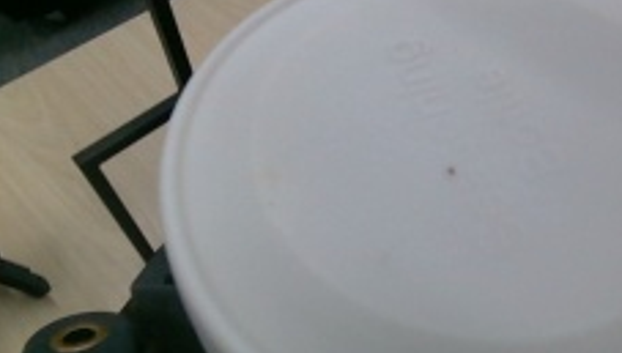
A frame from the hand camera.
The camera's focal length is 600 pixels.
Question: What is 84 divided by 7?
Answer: 12

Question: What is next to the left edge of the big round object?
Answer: A bent, thin black bar is next to the left edge of the round white object.

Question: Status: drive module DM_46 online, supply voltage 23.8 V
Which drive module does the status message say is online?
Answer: DM_46

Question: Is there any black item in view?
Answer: Yes, there is.

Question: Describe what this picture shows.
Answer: A large round white object with a small dark spot fills much of the view, with thin black bars and other dark parts to its left over a light wood-look surface.

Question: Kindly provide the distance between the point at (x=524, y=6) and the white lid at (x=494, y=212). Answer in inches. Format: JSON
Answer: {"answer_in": 1.4}

